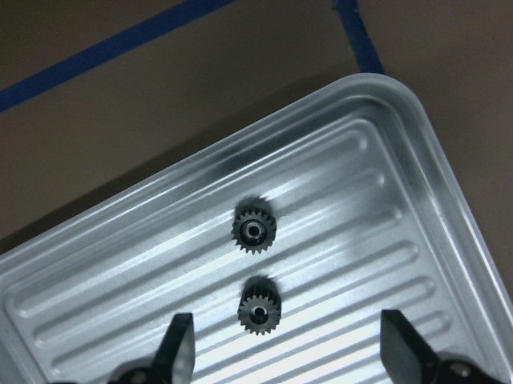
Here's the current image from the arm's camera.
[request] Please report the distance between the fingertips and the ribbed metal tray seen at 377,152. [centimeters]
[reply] The ribbed metal tray seen at 377,152 is 9cm away.
